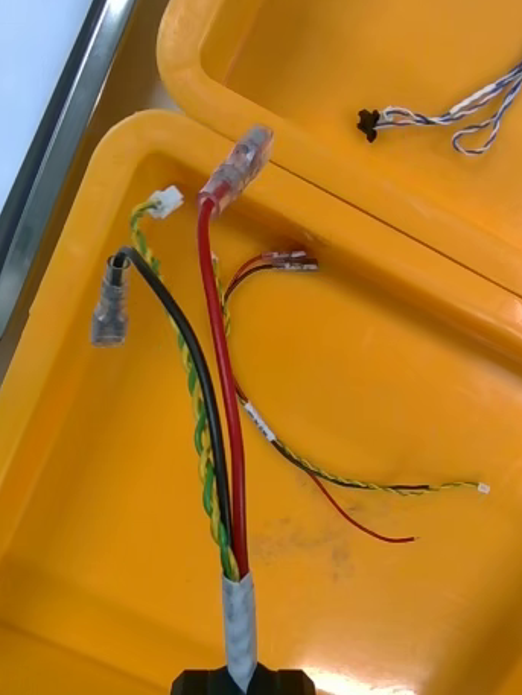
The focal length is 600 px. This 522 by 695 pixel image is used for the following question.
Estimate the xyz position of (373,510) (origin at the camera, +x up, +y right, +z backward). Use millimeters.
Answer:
(-89, 62, -325)

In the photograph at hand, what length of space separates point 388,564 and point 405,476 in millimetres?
54

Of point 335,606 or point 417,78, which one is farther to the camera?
point 335,606

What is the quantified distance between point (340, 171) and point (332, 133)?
0.07m

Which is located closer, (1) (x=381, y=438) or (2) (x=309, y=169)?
(2) (x=309, y=169)

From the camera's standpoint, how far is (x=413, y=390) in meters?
0.31

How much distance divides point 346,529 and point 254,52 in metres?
0.24

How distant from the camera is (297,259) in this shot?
0.30m

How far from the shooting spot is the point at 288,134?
0.751ft

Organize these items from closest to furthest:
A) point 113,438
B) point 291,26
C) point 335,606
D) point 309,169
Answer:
1. point 309,169
2. point 291,26
3. point 113,438
4. point 335,606

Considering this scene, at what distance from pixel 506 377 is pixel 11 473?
24.7 cm

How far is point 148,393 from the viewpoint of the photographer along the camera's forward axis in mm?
309

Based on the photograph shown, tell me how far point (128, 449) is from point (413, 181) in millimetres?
196

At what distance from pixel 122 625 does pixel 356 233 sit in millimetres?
255

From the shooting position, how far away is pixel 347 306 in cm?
30.5

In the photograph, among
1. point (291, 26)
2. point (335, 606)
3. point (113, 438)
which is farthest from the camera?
point (335, 606)

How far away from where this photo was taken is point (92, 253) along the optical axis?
0.23 metres

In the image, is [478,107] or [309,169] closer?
[309,169]

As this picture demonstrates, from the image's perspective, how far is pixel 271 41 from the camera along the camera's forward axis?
0.28m

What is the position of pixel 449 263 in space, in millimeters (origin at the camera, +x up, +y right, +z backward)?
(32, 74, -240)

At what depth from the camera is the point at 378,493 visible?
32.3 centimetres

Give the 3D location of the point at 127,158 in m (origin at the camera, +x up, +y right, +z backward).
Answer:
(0.069, -0.050, -0.226)

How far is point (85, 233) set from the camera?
0.23 metres
